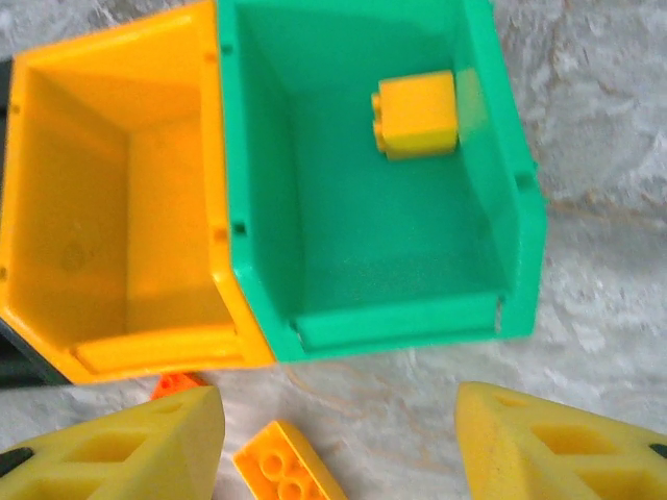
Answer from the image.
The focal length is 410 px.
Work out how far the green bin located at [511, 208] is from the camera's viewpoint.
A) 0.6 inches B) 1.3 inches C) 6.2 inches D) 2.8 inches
C
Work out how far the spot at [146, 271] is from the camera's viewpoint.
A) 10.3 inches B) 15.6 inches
A
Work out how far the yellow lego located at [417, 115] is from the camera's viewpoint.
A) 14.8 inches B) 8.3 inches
B
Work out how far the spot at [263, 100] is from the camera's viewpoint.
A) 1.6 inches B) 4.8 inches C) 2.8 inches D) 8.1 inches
D
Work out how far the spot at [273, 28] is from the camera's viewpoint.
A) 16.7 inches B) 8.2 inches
B
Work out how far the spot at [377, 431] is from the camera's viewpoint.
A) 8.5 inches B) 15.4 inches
A
